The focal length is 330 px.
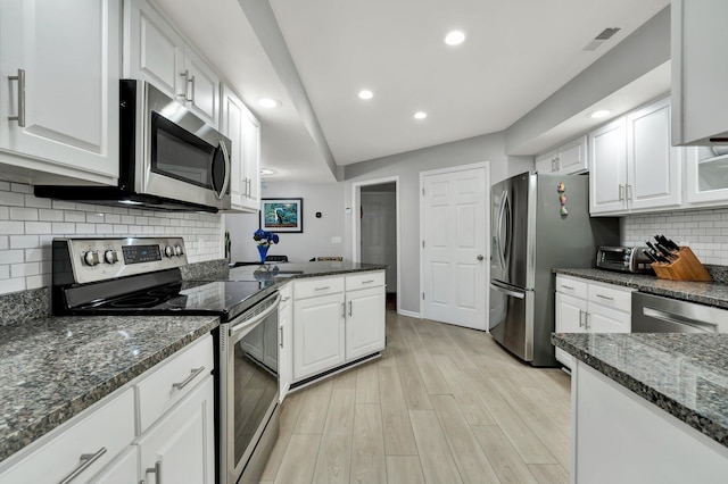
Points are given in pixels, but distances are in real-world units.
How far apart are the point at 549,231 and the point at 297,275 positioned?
218 centimetres

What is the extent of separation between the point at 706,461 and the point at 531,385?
7.46 feet

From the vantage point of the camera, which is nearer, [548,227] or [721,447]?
[721,447]

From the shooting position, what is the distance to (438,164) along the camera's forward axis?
445 centimetres

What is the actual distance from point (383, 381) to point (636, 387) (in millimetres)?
2162

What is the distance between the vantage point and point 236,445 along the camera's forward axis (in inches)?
49.5

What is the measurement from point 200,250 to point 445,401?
6.56 ft

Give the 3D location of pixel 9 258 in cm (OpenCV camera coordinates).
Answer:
(-113, 5, 105)

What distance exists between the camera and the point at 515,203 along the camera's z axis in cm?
306

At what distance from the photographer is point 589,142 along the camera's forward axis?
2.95m

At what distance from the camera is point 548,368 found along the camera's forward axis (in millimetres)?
2846

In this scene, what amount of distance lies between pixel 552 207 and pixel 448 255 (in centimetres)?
159

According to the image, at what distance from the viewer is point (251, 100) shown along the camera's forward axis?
2338 millimetres

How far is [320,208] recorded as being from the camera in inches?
228

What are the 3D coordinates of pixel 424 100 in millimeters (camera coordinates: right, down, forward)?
(561, -1306, 3031)

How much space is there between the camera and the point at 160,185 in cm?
129

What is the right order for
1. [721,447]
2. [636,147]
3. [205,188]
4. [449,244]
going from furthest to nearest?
[449,244] > [636,147] > [205,188] > [721,447]

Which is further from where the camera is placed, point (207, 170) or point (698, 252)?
point (698, 252)

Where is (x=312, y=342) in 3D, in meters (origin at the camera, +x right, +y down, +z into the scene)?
(-0.39, 0.75, 2.46)

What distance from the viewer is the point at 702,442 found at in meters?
0.51

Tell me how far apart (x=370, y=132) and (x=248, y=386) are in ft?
10.6

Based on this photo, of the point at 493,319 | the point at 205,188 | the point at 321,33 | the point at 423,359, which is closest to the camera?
the point at 205,188

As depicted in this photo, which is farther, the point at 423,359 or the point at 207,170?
the point at 423,359
